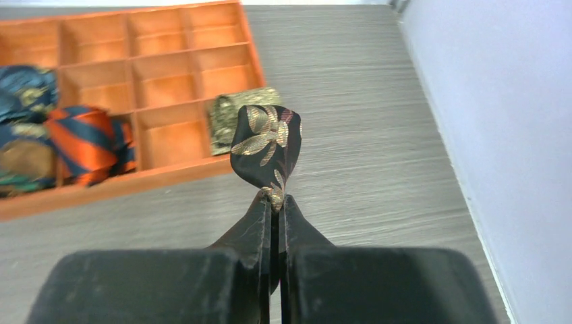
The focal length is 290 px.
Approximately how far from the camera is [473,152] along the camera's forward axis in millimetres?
437

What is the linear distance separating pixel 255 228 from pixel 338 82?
0.420 meters

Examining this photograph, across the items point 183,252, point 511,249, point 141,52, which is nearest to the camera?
point 183,252

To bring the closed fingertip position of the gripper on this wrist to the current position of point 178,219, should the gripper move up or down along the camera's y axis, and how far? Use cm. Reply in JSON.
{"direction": "down", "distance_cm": 4.9}

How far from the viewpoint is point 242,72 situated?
0.450 m

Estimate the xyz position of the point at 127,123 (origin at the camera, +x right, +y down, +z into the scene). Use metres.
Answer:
(-0.191, -0.052, 0.358)

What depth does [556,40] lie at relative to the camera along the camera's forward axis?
319 mm

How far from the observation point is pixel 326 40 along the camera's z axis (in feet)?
1.645

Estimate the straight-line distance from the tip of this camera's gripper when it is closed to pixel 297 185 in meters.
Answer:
0.250

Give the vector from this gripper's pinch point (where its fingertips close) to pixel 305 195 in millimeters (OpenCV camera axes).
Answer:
(35, 22, 245)

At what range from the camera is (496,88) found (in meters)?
0.392

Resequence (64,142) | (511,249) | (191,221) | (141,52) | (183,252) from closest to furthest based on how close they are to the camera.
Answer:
(183,252) → (64,142) → (191,221) → (511,249) → (141,52)

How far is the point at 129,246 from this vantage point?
1.131 feet

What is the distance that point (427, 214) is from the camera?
1.330 ft

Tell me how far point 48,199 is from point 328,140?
0.351 meters

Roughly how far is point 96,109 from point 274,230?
28.5 centimetres

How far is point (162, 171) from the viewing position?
335 millimetres

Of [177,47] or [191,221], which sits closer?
[191,221]

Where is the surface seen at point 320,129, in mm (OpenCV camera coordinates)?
(57, -53, 435)

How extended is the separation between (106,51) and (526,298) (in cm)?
68.0

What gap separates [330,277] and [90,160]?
329mm

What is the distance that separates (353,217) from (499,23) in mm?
319

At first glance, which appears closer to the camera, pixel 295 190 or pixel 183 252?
pixel 183 252

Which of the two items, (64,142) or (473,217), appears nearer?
(64,142)

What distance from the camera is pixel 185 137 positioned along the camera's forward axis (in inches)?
15.80

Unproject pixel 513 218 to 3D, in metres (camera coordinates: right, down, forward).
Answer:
(0.310, 0.070, 0.386)

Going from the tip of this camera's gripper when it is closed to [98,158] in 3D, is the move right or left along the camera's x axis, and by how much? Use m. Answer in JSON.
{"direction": "left", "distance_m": 0.186}
